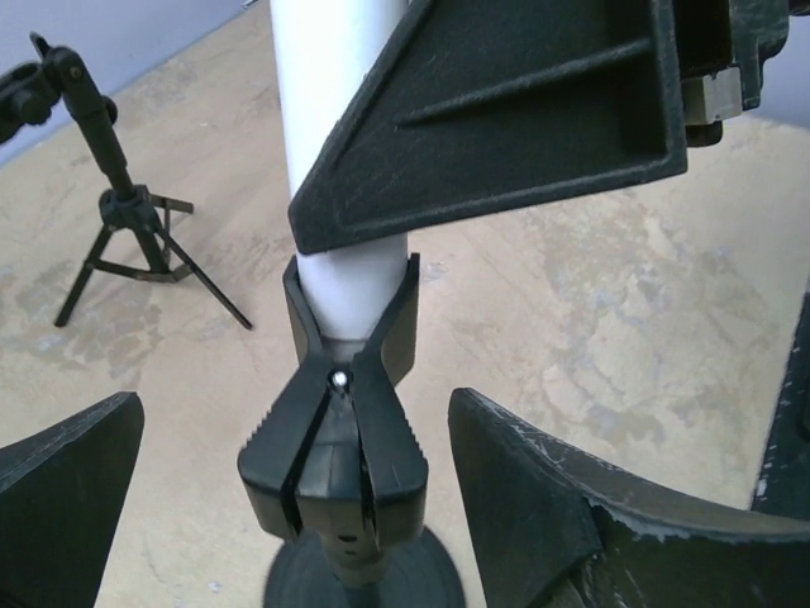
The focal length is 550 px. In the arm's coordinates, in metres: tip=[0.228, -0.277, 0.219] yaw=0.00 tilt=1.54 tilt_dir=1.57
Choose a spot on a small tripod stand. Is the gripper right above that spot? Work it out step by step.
Small tripod stand: at (5, 107)
Spot straight below the gripper: (296, 401)
Gap right in the image ≈ -0.160 m
Gap up in the image ≈ 0.188 m
Image right, in the arm's axes = (cos(yaw), sin(yaw)) = (cos(0.00), sin(0.00)) = (1.000, 0.000)
Image up, in the arm's axes = (-sin(yaw), cos(yaw)) = (0.000, 1.000)
Move = gap right · image right + gap up · image up = -0.160 · (1.000, 0.000) + 0.188 · (0.000, 1.000) = (-0.160, 0.188) m
Target = tip + move = (0.228, -0.277) + (-0.160, 0.188) = (0.068, -0.089) m
Length of the move = √((-0.160)² + 0.188²) = 0.247 m
Lined up (within 0.02 m)? 0.247 ≥ 0.02, so no
